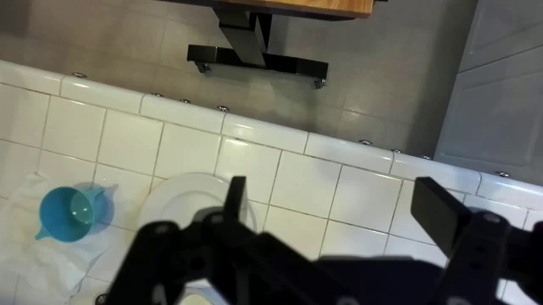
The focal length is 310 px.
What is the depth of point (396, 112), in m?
1.463
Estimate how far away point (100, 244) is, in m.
0.592
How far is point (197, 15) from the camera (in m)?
1.504
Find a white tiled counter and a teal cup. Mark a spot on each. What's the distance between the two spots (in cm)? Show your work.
White tiled counter: pixel (131, 140), depth ~ 57.9 cm
Teal cup: pixel (64, 212), depth ~ 56.9 cm
Offset in the image plane ~ 17.7 cm
Depth offset = 57.9 - 56.9 = 1.0 cm
Straight-line distance = sqrt(offset in the image plane**2 + depth offset**2) = sqrt(17.7**2 + 1.0**2) = 17.7 cm
